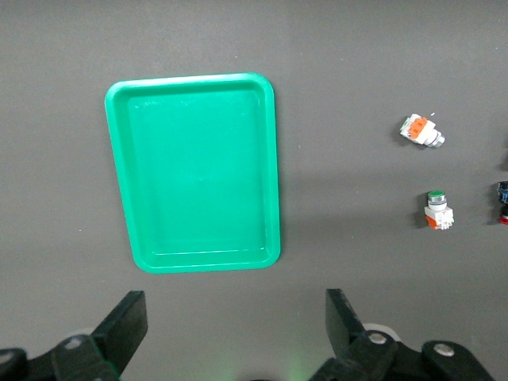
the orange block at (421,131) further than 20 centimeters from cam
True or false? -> True
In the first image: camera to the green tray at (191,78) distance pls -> 47.4 centimeters
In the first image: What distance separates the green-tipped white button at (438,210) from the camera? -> 52.5 centimeters
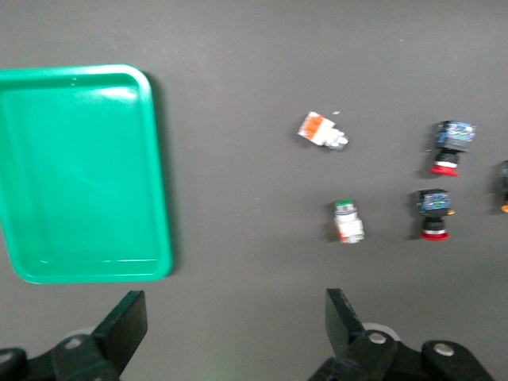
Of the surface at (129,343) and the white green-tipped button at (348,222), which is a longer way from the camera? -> The white green-tipped button at (348,222)
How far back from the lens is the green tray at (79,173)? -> 48.8 centimeters
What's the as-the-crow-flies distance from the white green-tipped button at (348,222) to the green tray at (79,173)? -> 42.7 centimeters
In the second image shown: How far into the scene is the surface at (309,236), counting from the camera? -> 50.4 centimeters
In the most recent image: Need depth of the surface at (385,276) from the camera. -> 51.7 centimeters
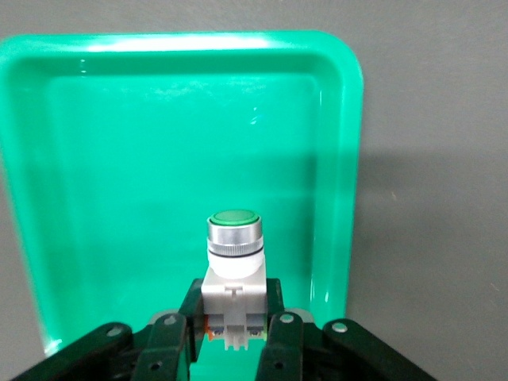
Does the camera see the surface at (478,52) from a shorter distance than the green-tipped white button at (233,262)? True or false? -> False
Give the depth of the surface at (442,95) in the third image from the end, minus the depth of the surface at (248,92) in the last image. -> 26.3 centimeters
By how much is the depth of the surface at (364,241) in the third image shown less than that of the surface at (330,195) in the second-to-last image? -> 21.7 centimeters
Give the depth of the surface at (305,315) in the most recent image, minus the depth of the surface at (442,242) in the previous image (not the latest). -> -35.9 centimeters
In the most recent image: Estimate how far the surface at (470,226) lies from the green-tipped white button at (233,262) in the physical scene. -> 22.9 centimeters
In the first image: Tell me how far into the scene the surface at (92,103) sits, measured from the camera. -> 50.0 centimeters
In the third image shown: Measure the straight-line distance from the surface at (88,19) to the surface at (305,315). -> 25.2 centimeters
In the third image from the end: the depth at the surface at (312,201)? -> 55.0 centimeters
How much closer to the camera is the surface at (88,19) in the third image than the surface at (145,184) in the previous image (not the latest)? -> 26.1 centimeters
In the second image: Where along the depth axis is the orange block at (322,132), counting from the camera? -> 43.5 centimeters
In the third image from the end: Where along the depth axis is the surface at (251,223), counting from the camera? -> 55.9 centimeters
